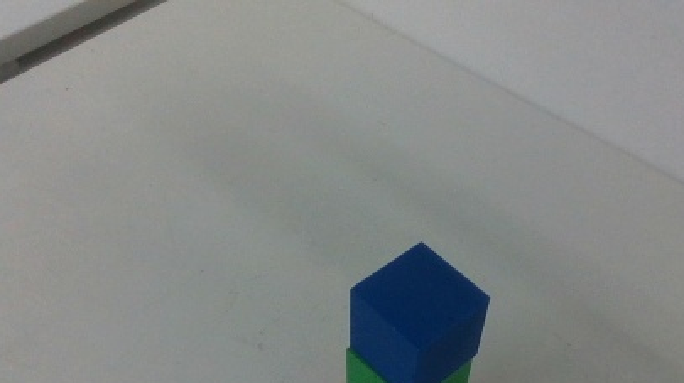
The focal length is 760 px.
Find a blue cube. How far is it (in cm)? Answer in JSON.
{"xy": [419, 306], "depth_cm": 37.1}
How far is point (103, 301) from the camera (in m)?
0.554
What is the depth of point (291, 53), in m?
0.759
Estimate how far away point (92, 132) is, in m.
0.664
